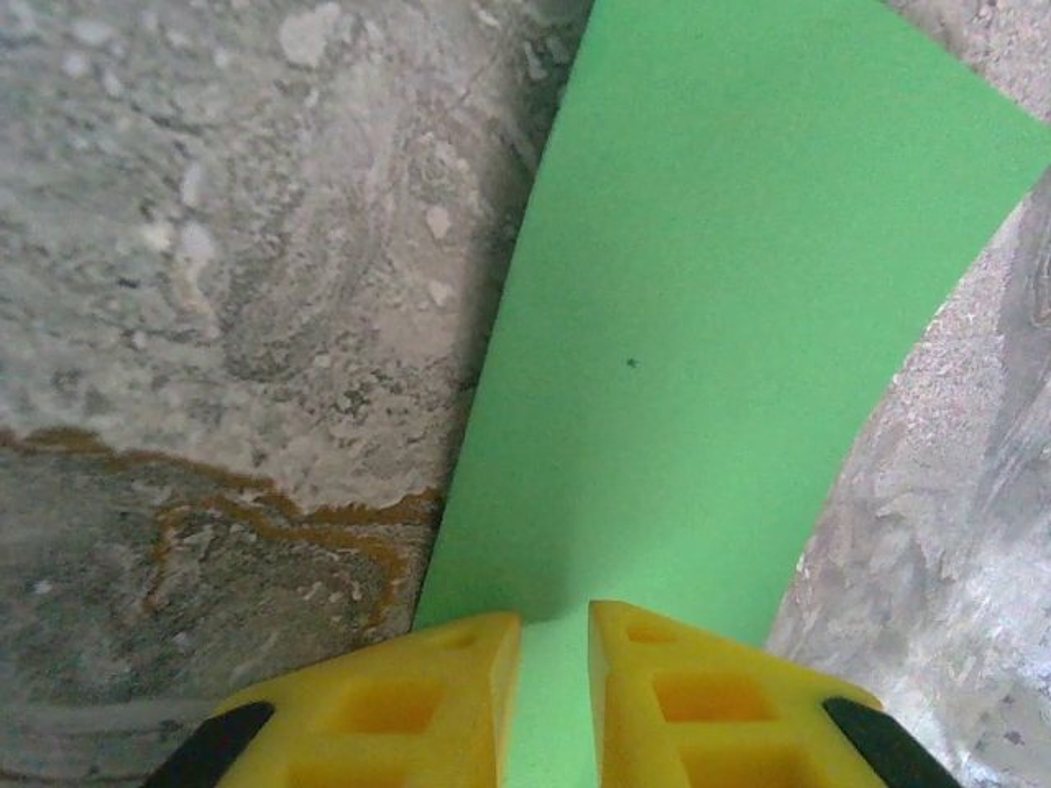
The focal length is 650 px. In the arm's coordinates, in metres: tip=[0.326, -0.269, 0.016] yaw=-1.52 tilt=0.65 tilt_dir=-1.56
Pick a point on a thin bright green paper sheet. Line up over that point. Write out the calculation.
Thin bright green paper sheet: pixel (775, 179)
Where the gripper would land: (536, 630)
Offset right in the image ≈ 0.038 m
Offset up in the image ≈ 0.059 m
Image right, in the arm's axes = (cos(yaw), sin(yaw)) = (cos(-1.52), sin(-1.52)) = (0.051, -0.999)
Image up, in the arm's axes = (-sin(yaw), cos(yaw)) = (0.999, 0.051)
Move = offset right × image right + offset up × image up = 0.038 × (0.051, -0.999) + 0.059 × (0.999, 0.051) = (0.061, -0.035) m
New position = tip + move = (0.326, -0.269) + (0.061, -0.035) = (0.387, -0.304) m
Distance to move = √(0.061² + (-0.035)²) = 0.070 m
Lined up to begin with (within 0.02 m)? 0.070 ≥ 0.02, so no
